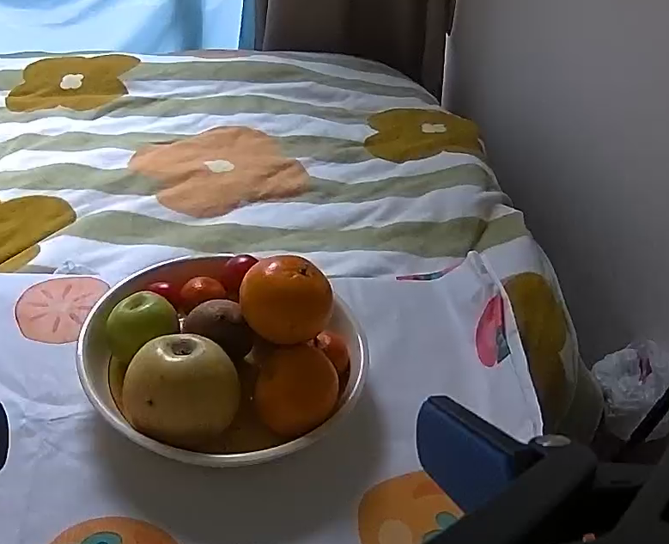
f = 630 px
Input: In this picture, how far from the camera is the large yellow apple at [179, 389] (cm)?
Output: 36.2 cm
Input: Could you work out the distance between the metal bowl at [349, 385] and point [324, 204] (cm)?
Output: 59.2 cm
Input: depth from camera for the metal bowl at [349, 385]
[cm]
Output: 41.9 cm
Input: How far apart are the large yellow apple at [179, 389] and the green apple at [141, 322] in real space, point to point (cm)?
Output: 7.3 cm
Input: Is the green apple at [141, 322] less than 75 cm away from where the picture was taken? Yes or no?
Output: yes
Input: What's the distance from my viewpoint to the kiwi at [218, 322] (cm)?
Output: 40.4 cm
Input: Quick one: depth of point [400, 184] (cm)?
Output: 102.5 cm
Input: What's the camera depth reading for point [155, 451] (cm)?
Output: 35.4 cm
